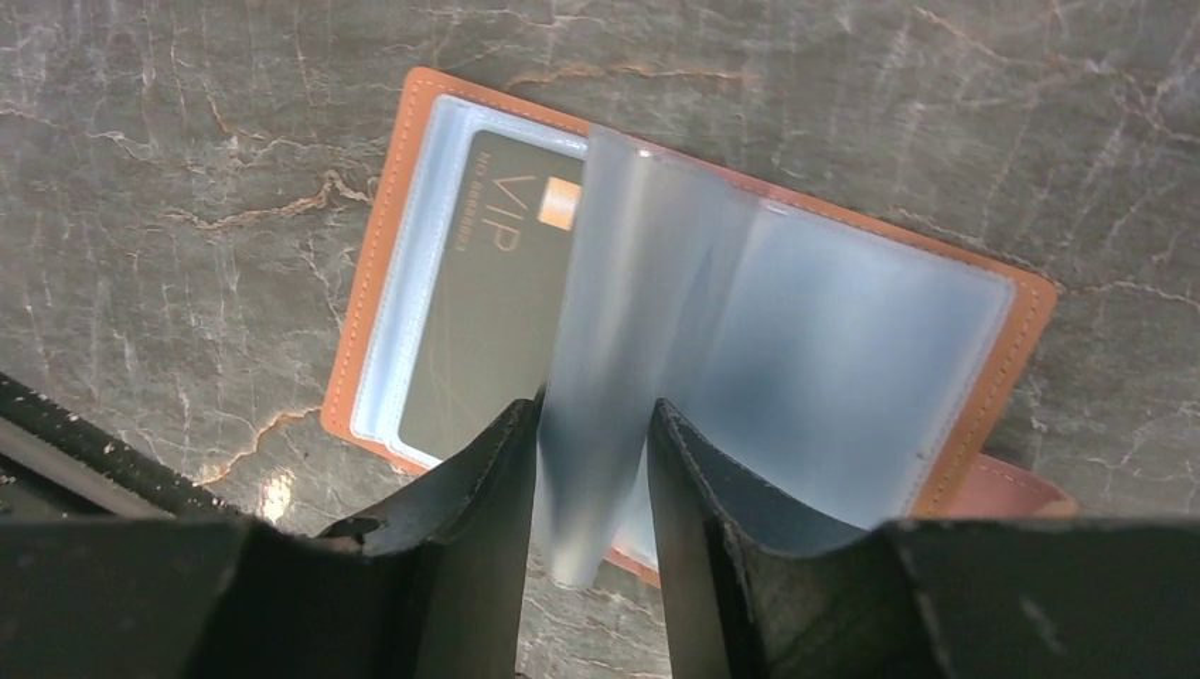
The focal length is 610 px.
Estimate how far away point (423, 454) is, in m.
0.176
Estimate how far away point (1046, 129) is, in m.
0.127
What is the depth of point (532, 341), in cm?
16.1
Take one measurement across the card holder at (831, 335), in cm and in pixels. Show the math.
Physical span ≈ 18.0 cm
Opposite edges: (356, 278), (1036, 507)
Span in the image = sqrt((1036 - 356)^2 + (507 - 278)^2) = 718 px
